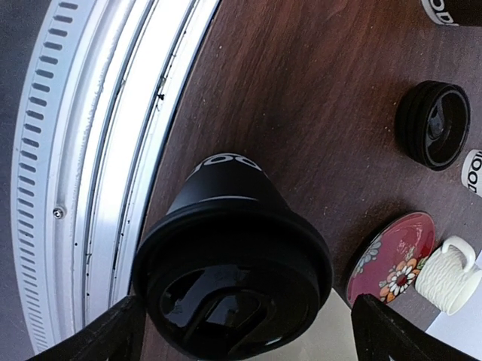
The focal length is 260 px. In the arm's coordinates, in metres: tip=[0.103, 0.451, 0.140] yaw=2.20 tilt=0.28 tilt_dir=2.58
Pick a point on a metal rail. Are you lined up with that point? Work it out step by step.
Metal rail: at (91, 150)
Spot straight below the gripper: (248, 315)
Gap right in the picture ≈ -0.088 m
Gap up in the picture ≈ 0.052 m
Picture right, in the arm's axes = (cos(yaw), sin(yaw)) = (cos(2.20), sin(2.20)) = (-0.589, 0.808)
Picture up, in the arm's axes = (-sin(yaw), cos(yaw)) = (-0.808, -0.589)
Move = gap right * picture right + gap up * picture up = -0.088 * (-0.589, 0.808) + 0.052 * (-0.808, -0.589) = (0.010, -0.102) m
Target = tip + move = (0.103, 0.451) + (0.010, -0.102) = (0.113, 0.349) m
Distance to move = sqrt(0.010^2 + (-0.102)^2) = 0.102 m
Lined up (within 0.02 m)? 0.102 >= 0.02, so no
